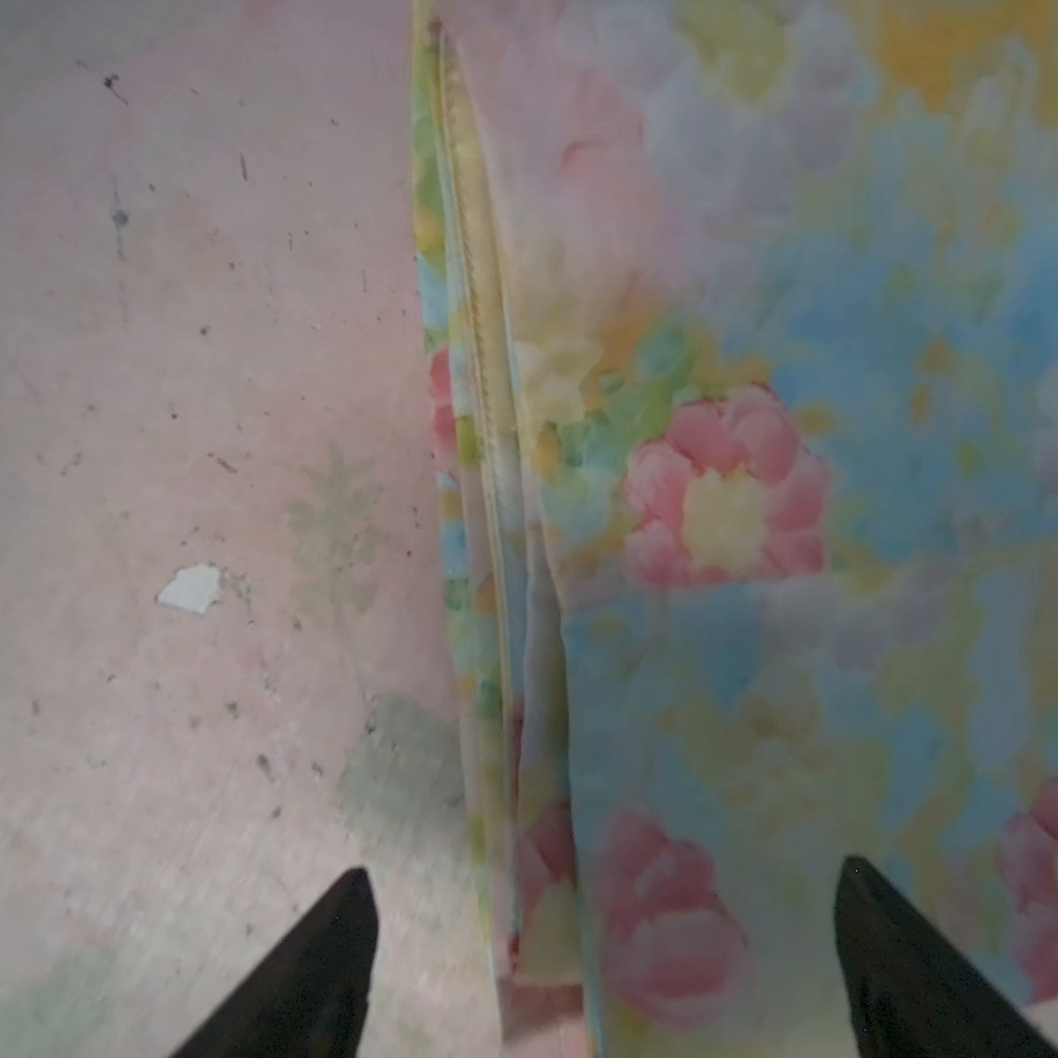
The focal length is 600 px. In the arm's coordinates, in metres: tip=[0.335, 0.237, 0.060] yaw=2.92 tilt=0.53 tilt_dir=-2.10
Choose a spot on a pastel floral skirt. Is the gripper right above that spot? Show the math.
Pastel floral skirt: at (803, 240)
Where the gripper would land: (575, 849)
Offset right in the picture ≈ 0.047 m
Offset up in the picture ≈ 0.110 m
Picture right, in the arm's axes = (cos(yaw), sin(yaw)) = (cos(2.92), sin(2.92)) = (-0.976, 0.220)
Picture up, in the arm's axes = (-sin(yaw), cos(yaw)) = (-0.220, -0.976)
Move = offset right × picture right + offset up × picture up = 0.047 × (-0.976, 0.220) + 0.110 × (-0.220, -0.976) = (-0.070, -0.097) m
Goal = tip + move = (0.335, 0.237) + (-0.070, -0.097) = (0.265, 0.140) m
Length of the move = √((-0.070)² + (-0.097)²) = 0.120 m
Lined up (within 0.02 m)? 0.120 ≥ 0.02, so no
